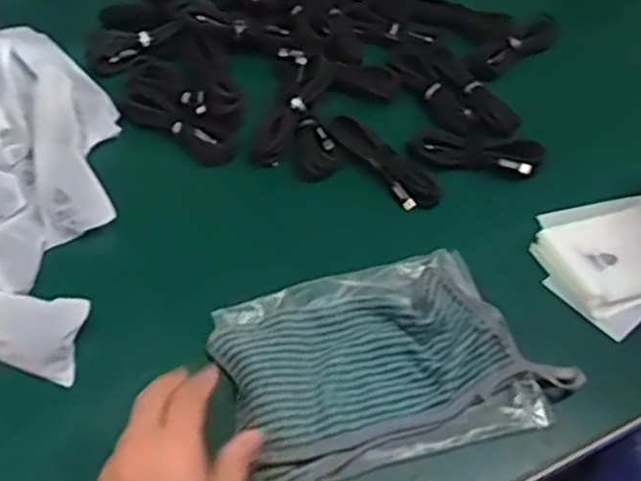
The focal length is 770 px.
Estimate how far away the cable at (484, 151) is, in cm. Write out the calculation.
Edge pixels: (407, 146), (543, 161)
Real size ≈ 11.9 cm
Apparent size = √((543 − 407)² + (161 − 146)²) = 137 px
Distance from the camera = focal length × real size ÷ apparent size = 770 × 11.9 ÷ 137 = 66.9 cm
